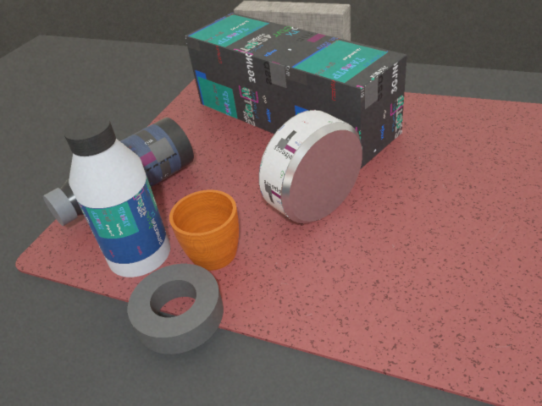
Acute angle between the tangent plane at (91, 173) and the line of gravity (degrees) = 27°
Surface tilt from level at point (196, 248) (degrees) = 85°
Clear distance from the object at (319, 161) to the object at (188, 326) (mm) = 71 millimeters
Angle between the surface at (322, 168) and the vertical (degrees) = 0°
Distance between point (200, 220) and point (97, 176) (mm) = 94 millimeters
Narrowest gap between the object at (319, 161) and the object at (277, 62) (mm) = 20 millimeters
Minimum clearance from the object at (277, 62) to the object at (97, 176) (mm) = 162 millimeters
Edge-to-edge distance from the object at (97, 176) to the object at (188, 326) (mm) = 20 millimeters
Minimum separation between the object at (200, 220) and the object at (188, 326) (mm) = 6 millimeters
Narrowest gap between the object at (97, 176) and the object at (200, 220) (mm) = 12 millimeters
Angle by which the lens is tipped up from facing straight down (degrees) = 49°
